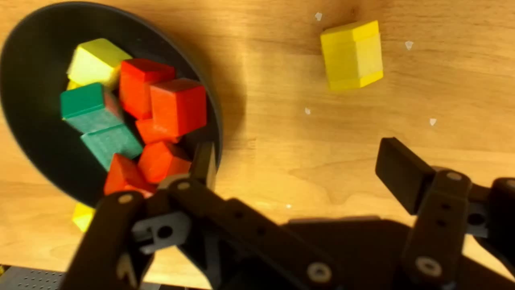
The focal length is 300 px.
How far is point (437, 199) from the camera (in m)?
0.092
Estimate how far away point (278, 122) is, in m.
0.265
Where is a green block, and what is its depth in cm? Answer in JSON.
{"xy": [106, 143], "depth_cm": 25.1}
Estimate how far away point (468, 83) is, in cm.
22.5
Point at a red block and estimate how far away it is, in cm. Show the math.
Position in the image: (179, 107)
Edge pixels: (177, 79), (181, 136)
Apparent size = sqrt((181 - 177)^2 + (136 - 79)^2) = 57 px
Physical size: about 4.6 cm
Depth = focal length * physical size / apparent size = 300 * 4.6 / 57 = 24.2 cm
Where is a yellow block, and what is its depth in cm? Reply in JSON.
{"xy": [96, 61], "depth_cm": 22.9}
